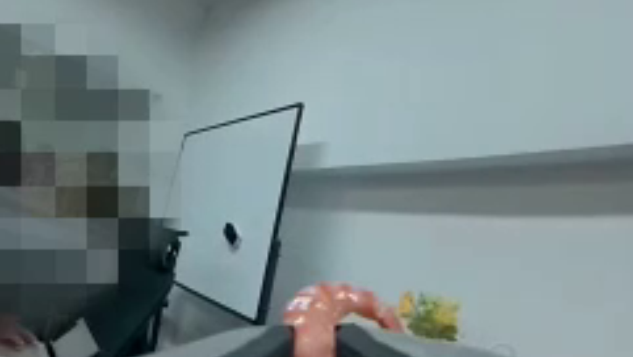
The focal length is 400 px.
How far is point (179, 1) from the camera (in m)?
2.79
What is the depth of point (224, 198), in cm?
167.5
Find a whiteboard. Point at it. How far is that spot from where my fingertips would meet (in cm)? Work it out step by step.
Where the fingertips would meet: pixel (292, 325), depth ≈ 10.7 cm
Whiteboard: pixel (232, 174), depth ≈ 168.5 cm
Forward = object depth − fingertip depth = 168.5 − 10.7 = 157.8 cm
Right of the fingertips ≈ -35.7 cm
Down from the fingertips ≈ 10.1 cm
Total distance = √(forward² + right² + down²) = √(157.8² + (-35.7)² + 10.1²) = 162.1 cm
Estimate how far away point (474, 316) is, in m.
1.05
